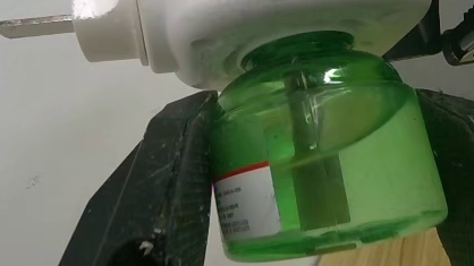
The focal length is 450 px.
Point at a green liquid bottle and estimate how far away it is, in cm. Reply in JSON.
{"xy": [320, 165], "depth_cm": 7.2}
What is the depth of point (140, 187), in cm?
6.5
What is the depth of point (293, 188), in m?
0.072
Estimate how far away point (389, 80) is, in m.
0.078
